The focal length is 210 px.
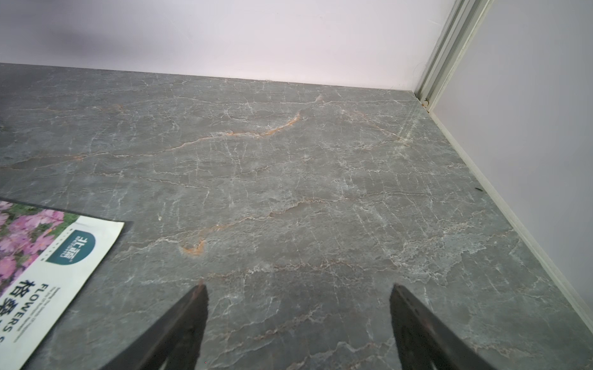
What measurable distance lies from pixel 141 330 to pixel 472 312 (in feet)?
0.793

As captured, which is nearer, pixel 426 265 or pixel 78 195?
pixel 426 265

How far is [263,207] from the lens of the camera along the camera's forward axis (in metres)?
0.216

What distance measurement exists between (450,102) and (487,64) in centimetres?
6.6

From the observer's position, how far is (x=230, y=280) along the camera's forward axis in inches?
6.71

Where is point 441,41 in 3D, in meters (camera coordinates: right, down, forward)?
(0.232, -0.214, 0.336)

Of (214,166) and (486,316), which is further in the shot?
(214,166)

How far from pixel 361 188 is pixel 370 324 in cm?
12.6

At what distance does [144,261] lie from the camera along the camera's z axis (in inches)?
6.89

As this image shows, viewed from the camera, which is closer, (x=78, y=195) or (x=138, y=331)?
(x=138, y=331)

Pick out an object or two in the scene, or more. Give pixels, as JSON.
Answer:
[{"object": "lilac packet", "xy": [40, 257]}]

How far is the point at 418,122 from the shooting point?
1.124 feet

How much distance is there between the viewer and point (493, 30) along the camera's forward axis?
31.1 cm

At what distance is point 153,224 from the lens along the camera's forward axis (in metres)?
0.196

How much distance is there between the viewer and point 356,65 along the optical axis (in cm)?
35.8

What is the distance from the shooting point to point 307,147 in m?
0.282

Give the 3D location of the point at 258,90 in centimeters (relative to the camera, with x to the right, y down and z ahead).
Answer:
(-6.9, -16.0, 38.0)

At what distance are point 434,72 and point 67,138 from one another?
1.796 feet
